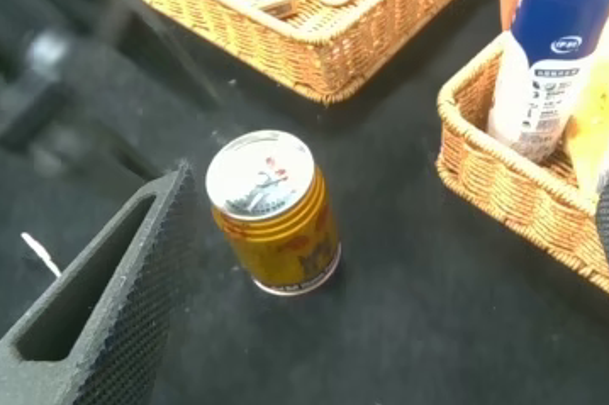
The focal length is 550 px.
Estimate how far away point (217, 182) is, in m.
0.301
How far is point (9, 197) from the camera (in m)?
0.427
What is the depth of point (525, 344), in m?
0.325
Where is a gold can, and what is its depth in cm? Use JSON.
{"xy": [270, 212], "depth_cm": 28.6}
